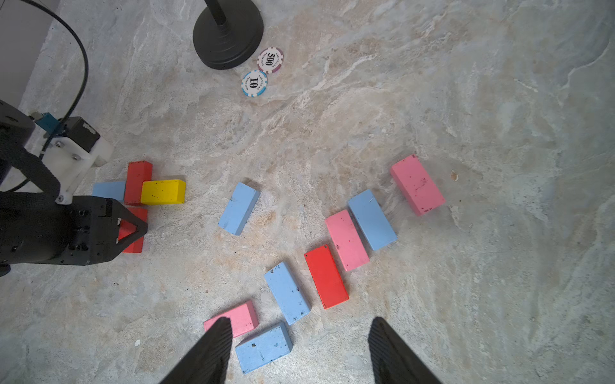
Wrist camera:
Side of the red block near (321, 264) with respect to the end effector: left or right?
right
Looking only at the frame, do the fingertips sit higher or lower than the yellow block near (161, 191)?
lower
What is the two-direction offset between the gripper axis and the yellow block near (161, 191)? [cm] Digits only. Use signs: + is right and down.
-19.7, 3.6
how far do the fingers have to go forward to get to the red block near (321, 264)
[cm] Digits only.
12.8
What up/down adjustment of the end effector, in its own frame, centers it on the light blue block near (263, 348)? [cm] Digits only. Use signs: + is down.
15.7
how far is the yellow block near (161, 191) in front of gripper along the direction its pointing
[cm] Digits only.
21.7
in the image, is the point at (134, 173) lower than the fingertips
no
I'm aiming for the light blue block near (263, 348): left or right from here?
left
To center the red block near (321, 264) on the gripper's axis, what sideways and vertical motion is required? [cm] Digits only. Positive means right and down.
2.4, 8.1
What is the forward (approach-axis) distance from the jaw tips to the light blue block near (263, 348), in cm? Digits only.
8.6
